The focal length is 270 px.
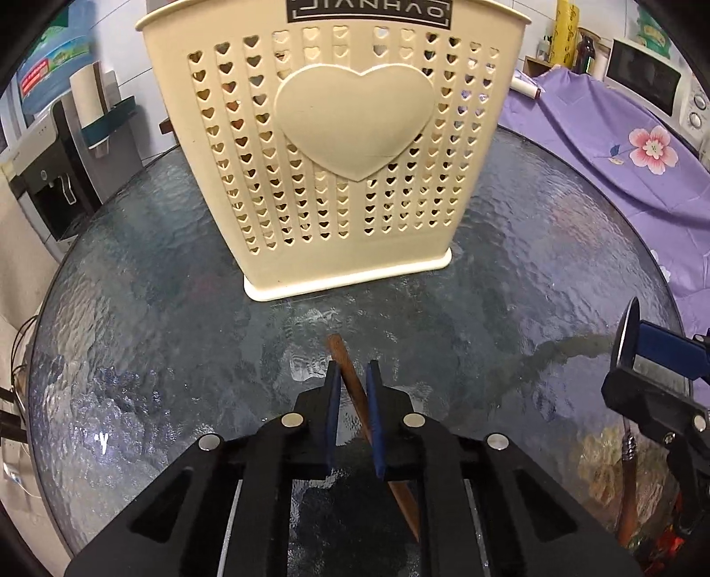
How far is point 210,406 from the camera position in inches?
4.74

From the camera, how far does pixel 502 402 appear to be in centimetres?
12.1

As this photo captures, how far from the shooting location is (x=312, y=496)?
0.098m

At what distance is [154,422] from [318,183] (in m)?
0.153

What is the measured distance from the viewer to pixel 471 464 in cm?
6.3

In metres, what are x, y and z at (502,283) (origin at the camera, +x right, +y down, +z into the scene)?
(0.101, -0.010, 0.166)

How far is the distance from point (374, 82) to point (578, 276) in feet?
0.711

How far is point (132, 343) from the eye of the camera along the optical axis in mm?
139

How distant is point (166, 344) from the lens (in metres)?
0.139

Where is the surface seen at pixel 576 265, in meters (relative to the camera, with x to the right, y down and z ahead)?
(0.194, -0.029, 0.179)

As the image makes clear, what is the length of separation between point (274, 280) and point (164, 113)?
32.69 inches

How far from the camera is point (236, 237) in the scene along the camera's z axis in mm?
115

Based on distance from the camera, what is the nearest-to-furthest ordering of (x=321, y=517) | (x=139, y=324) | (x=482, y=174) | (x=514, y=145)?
(x=321, y=517), (x=139, y=324), (x=482, y=174), (x=514, y=145)

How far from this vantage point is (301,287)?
0.508ft

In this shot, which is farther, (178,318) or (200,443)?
(178,318)

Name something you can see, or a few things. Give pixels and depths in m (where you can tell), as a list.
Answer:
- brown wooden chopstick [343, 359]: 0.129 m
- cream perforated utensil holder [341, 147]: 0.090 m
- water dispenser [57, 177]
- round glass table [132, 311]

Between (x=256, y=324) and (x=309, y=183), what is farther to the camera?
(x=256, y=324)
